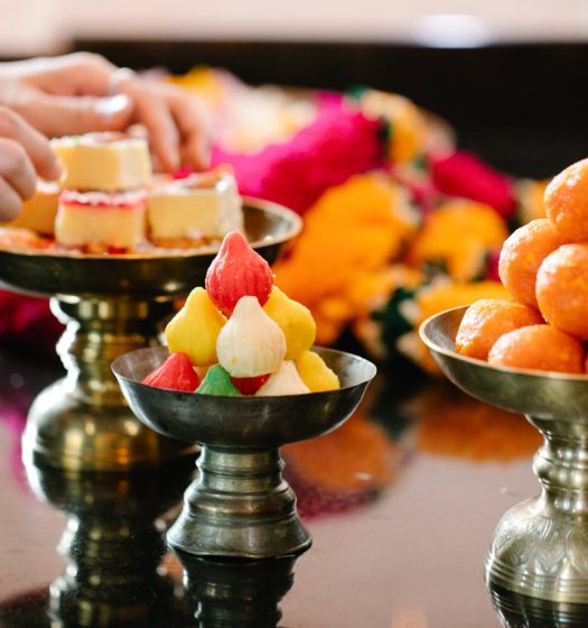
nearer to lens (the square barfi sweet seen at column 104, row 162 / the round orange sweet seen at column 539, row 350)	The round orange sweet
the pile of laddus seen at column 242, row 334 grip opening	0.08 m
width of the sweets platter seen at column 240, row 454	0.12 m
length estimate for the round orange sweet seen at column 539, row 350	0.04 m
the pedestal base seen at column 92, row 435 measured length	0.09 m
